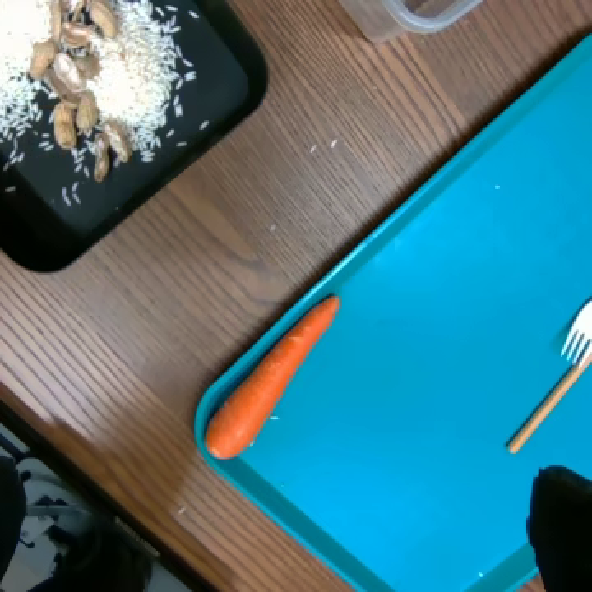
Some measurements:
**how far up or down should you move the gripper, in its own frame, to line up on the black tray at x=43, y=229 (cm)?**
down: 3.9

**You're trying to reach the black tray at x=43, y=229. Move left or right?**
left

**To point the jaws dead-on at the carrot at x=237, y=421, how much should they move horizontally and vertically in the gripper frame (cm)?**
left: 2.7; down: 16.1

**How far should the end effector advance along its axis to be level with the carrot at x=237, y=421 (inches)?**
8.5

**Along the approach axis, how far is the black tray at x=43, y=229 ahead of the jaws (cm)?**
25.5

